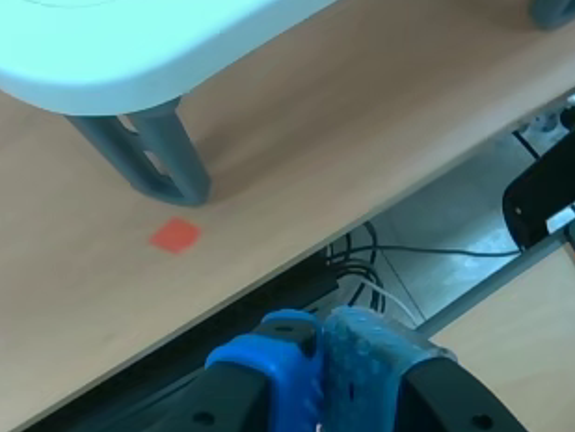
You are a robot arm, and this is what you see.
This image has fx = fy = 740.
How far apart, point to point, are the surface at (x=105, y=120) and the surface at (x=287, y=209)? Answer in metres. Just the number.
0.152
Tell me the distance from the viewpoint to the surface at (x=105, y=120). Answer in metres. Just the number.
0.310
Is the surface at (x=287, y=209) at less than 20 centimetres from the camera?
no
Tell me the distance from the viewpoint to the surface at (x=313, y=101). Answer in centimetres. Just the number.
45.0
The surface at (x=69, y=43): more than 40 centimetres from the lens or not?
no
